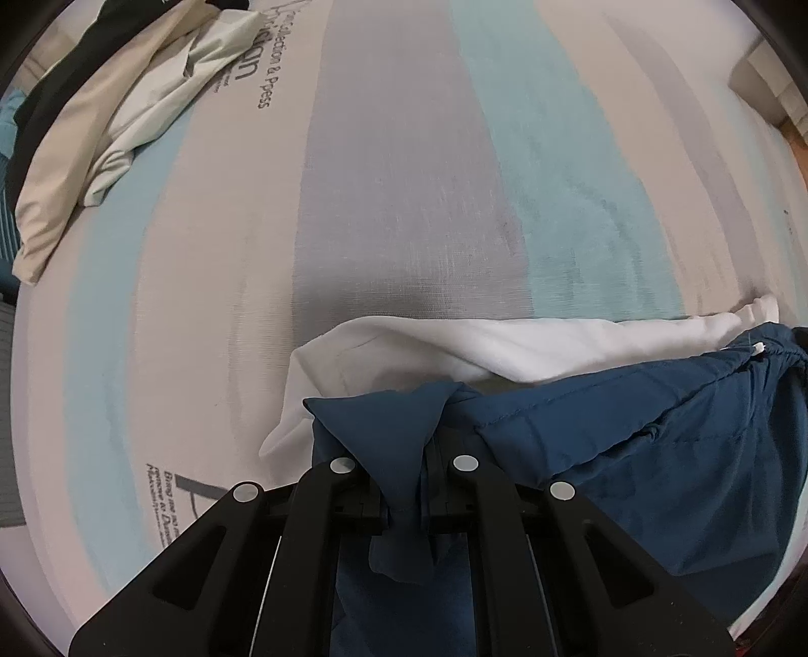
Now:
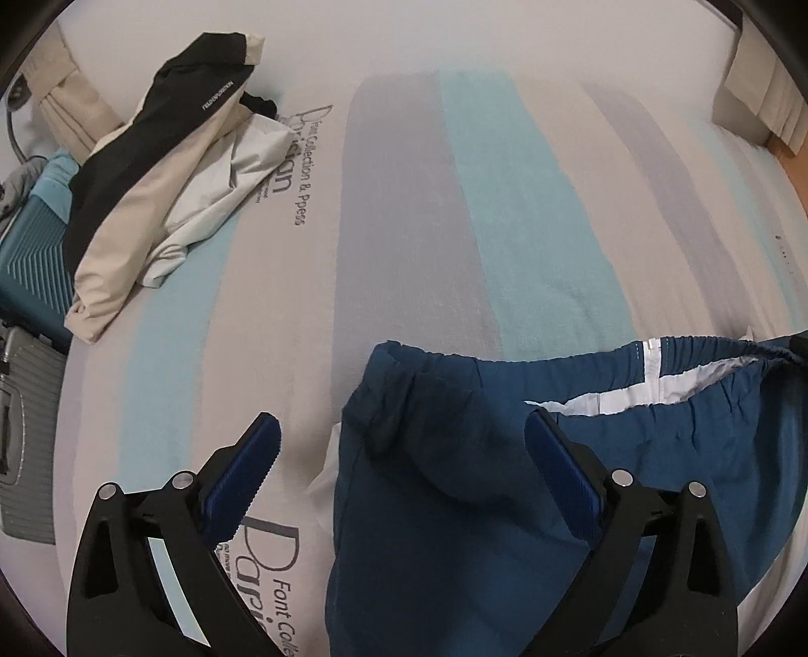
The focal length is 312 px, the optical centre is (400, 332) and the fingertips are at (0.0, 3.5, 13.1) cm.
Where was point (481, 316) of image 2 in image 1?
[499, 211]
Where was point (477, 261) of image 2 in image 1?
[491, 149]
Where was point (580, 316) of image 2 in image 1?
[614, 230]
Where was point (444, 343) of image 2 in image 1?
[453, 241]
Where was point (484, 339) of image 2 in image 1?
[504, 238]
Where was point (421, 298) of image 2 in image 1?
[422, 183]
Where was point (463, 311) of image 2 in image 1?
[475, 204]
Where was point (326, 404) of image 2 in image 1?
[286, 319]
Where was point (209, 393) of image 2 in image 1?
[144, 313]
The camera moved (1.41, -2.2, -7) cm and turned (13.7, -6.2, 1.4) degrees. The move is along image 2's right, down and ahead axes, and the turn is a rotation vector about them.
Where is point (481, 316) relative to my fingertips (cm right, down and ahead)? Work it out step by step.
Same point in image 1: (499, 211)
Lens distortion: too large to triangulate
Depth ≈ 26.3 cm
Right of the camera ≈ 7.0 cm
Down from the camera ≈ -1.5 cm
Offset = (right, down, depth) - fingertips = (7.0, -1.5, 26.3) - (0.0, 3.5, 13.1) = (7.0, -5.0, 13.2) cm
Between the fingers? no
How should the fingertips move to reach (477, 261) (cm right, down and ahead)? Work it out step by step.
Same point in image 1: (491, 149)
Lens distortion: too large to triangulate
Depth ≈ 28.7 cm
Right of the camera ≈ 7.3 cm
Down from the camera ≈ -6.9 cm
Offset = (right, down, depth) - fingertips = (7.3, -6.9, 28.7) - (0.0, 3.5, 13.1) = (7.3, -10.4, 15.6) cm
Between the fingers? no
